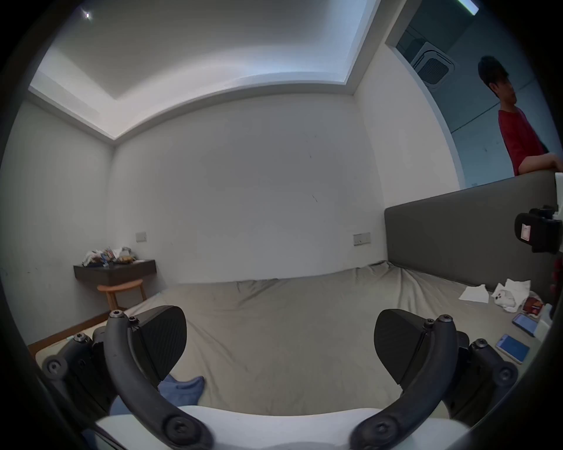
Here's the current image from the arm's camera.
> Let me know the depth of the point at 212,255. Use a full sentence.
The distance between the lens and the point at 212,255 is 4.5ft.
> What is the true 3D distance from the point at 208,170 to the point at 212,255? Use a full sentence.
The estimated distance from the point at 212,255 to the point at 208,170 is 2.5ft.
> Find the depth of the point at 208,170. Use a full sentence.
The estimated depth of the point at 208,170 from the camera is 4.6ft.
